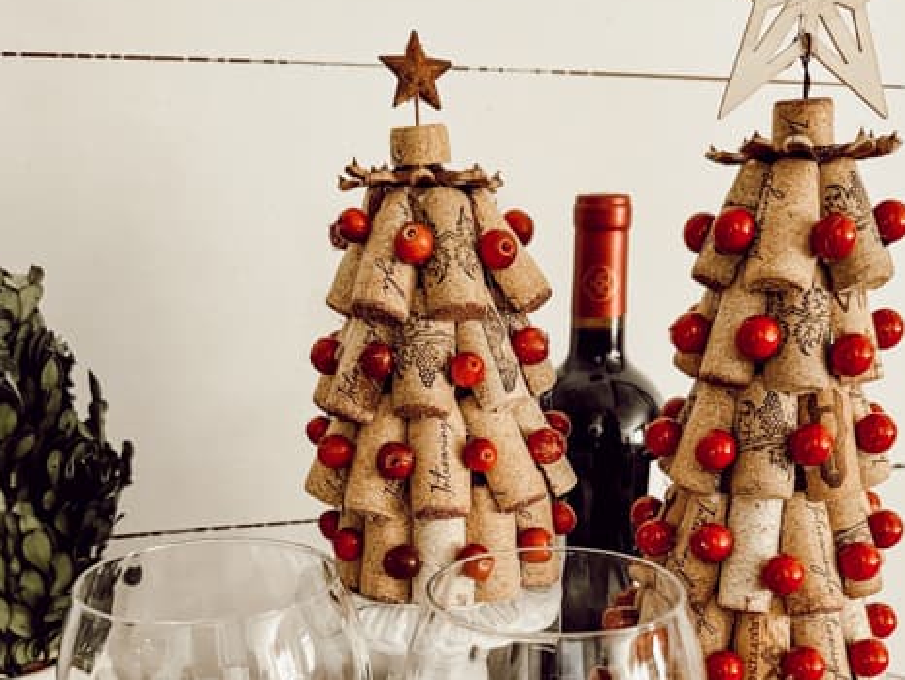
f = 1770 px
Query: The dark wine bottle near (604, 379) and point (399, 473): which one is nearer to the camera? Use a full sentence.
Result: Checking the dark wine bottle near (604, 379) against point (399, 473), the one with less depth is point (399, 473).
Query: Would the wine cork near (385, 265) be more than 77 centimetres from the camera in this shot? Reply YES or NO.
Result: NO
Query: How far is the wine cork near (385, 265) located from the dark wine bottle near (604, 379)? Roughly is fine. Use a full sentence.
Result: The vector from the wine cork near (385, 265) to the dark wine bottle near (604, 379) has a length of 15 centimetres.
